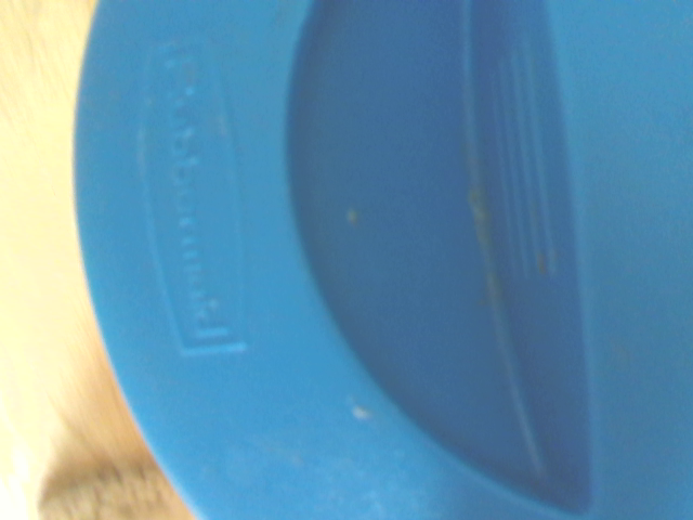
The depth of the spot at (22,17) is 0.287m.
The spot at (17,198) lies at a distance from the spot at (22,17) of about 0.094m.
In this image, the depth of the spot at (24,310) is roughly 0.379m.
